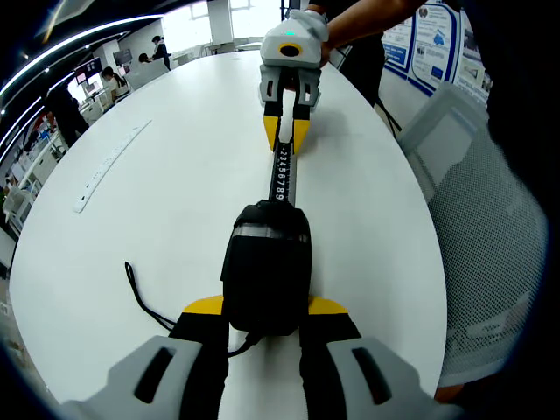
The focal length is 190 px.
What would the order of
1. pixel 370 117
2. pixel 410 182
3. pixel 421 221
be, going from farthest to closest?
pixel 370 117
pixel 410 182
pixel 421 221

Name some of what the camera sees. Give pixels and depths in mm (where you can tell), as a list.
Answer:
- mesh chair (491, 227)
- black tape measure case (266, 254): 87 mm

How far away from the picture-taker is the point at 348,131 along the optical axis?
294 mm

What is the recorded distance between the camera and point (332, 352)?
0.05 m

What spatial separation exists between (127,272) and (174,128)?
0.30 metres

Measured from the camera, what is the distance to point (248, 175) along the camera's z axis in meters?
0.23

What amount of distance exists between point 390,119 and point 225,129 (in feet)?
8.07

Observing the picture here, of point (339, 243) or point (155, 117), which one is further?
point (155, 117)

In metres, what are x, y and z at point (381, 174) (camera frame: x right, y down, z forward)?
(0.159, -0.057, 0.232)

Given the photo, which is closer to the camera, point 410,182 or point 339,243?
point 339,243

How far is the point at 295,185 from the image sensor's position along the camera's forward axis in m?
0.21

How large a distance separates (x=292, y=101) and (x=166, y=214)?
14.20 inches

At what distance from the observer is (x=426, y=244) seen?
168 millimetres

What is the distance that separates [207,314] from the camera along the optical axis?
8.4 centimetres

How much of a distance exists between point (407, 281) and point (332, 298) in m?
0.09

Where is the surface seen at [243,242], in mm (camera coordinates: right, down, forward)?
(-14, 14, 89)

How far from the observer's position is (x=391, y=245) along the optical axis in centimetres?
17.1

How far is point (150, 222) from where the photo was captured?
0.628 ft
